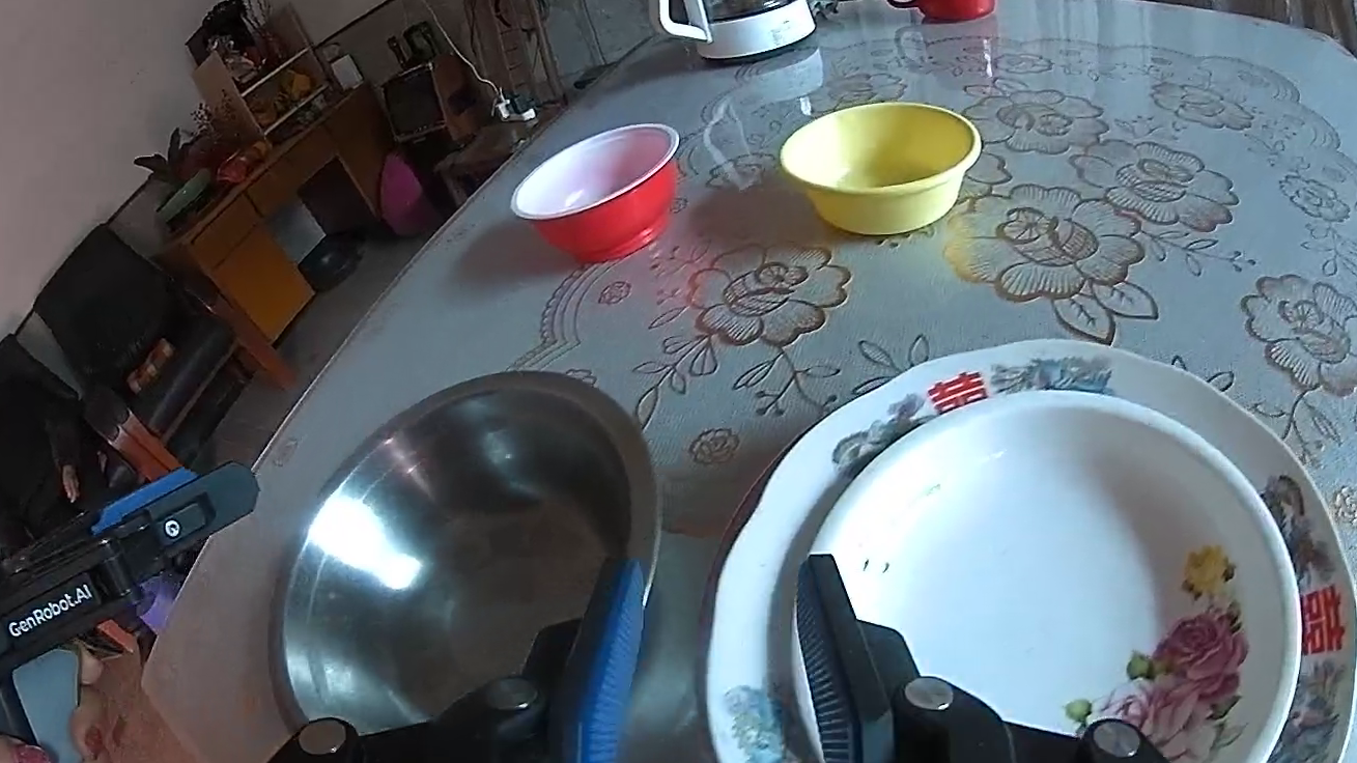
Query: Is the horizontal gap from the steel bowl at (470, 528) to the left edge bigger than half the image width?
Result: No
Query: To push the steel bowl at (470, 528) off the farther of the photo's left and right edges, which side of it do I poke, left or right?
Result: Left
